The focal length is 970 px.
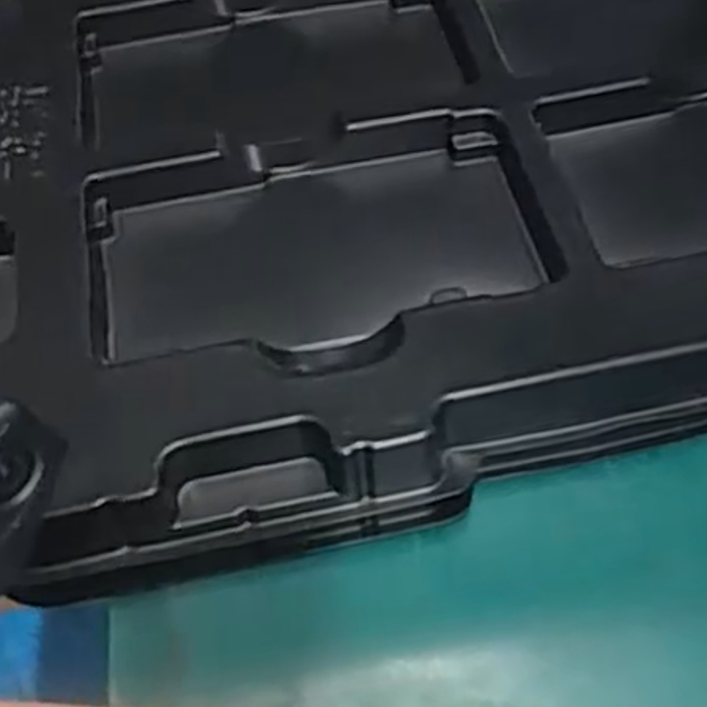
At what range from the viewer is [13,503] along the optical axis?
6.55 inches

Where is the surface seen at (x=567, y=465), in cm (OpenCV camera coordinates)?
(6.0, 3.1, 27.5)

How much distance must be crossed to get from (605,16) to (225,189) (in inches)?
6.85

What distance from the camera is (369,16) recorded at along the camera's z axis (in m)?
0.361

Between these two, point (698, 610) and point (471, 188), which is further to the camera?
point (471, 188)

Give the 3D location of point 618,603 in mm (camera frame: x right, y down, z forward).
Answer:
(67, 63, 251)

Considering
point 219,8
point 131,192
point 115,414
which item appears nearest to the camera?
point 115,414

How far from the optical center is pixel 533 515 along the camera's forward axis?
0.264 meters

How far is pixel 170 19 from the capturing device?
35.1 cm

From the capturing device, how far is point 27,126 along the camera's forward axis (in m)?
0.308

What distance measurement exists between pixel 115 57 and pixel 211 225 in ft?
0.299

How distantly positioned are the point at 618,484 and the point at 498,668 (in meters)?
0.061

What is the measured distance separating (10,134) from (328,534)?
162mm

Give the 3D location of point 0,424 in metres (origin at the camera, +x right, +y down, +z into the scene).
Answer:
(-0.057, 0.011, 0.160)

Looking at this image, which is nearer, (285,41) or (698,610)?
(698,610)

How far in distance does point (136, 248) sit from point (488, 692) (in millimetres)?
165

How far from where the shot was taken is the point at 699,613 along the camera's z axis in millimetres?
249

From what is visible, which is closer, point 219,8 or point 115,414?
point 115,414

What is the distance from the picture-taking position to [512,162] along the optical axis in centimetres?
29.9

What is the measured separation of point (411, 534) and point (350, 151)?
12.3 cm

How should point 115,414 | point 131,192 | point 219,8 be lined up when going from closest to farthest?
point 115,414 < point 131,192 < point 219,8

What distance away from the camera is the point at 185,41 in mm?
356

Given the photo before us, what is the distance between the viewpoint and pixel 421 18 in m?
0.361
